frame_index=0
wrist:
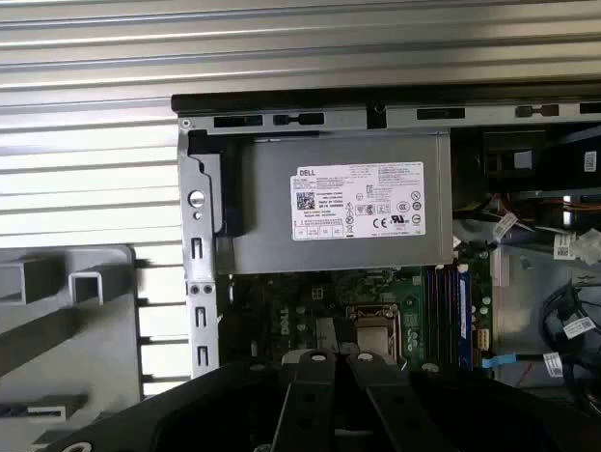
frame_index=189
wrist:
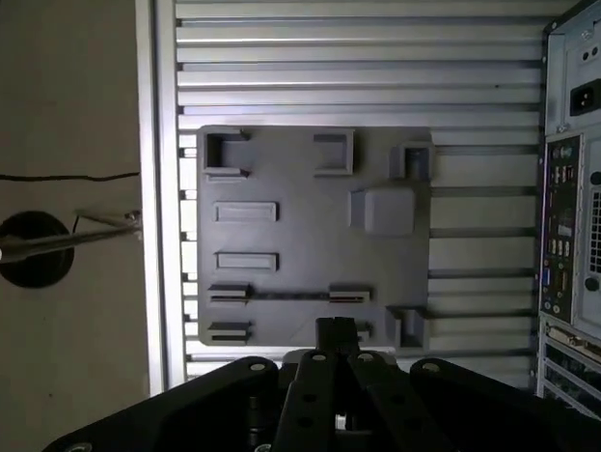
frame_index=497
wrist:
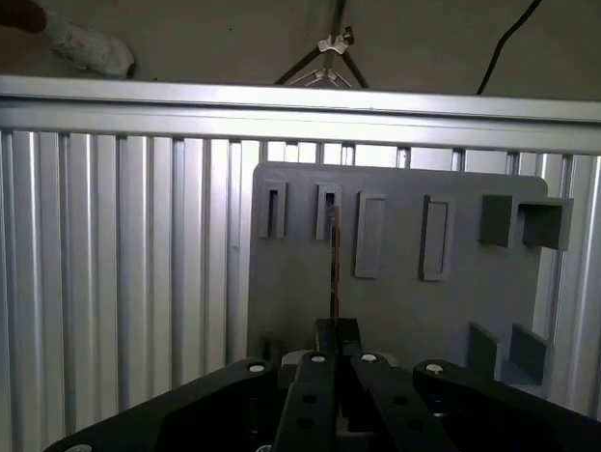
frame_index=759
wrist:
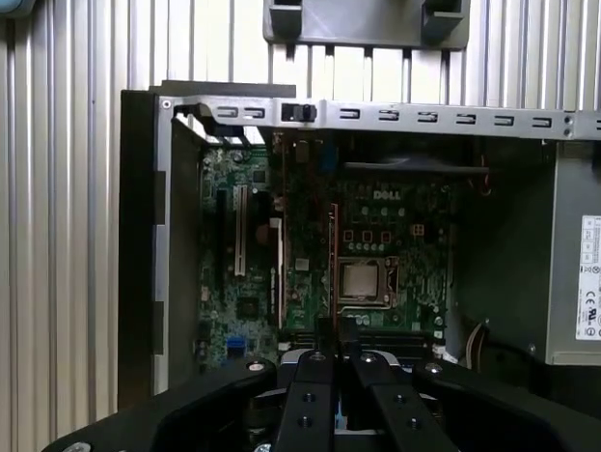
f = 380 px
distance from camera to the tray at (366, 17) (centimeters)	37.6
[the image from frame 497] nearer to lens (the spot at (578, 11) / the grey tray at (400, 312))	grey tray at (400, 312)
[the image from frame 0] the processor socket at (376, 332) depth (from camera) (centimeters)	36.5
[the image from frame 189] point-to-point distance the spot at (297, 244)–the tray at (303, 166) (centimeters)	7.2
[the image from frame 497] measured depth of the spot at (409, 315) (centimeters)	27.1
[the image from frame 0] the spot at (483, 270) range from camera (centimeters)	36.8
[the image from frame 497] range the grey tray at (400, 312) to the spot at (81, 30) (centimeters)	107.1
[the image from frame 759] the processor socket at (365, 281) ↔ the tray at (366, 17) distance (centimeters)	26.1
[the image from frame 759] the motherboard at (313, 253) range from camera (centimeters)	37.7
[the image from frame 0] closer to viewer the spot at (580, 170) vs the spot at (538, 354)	spot at (580, 170)
